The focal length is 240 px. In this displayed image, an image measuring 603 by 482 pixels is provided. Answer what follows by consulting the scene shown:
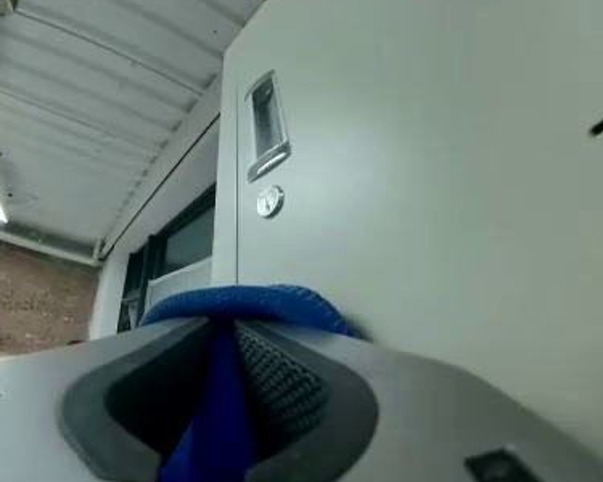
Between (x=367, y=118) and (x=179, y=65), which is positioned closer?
(x=367, y=118)

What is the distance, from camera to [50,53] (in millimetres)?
663

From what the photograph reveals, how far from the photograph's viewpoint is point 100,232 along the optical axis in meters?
2.931

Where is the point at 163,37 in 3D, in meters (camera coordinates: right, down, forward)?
(-0.686, -1.122, 0.897)

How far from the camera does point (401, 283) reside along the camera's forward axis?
0.292 ft

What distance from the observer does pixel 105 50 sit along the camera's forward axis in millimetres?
820

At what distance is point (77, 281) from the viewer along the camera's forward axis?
310.6 cm

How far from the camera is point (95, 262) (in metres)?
3.272

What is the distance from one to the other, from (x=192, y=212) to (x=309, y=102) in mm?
2214

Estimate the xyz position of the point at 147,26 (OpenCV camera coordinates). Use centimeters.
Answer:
(-74.4, -115.0, 80.5)

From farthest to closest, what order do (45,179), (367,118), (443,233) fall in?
(45,179)
(367,118)
(443,233)

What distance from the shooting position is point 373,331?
91 millimetres

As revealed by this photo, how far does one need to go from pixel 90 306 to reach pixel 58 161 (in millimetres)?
3030

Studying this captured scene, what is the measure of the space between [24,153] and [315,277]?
2906mm

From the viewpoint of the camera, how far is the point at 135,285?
287.0 cm

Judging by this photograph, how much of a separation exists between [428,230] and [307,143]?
8.0 cm

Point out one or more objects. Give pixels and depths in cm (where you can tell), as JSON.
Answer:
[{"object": "brick wall", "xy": [34, 314], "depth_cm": 240.2}, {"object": "blue cloth", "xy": [205, 442]}]
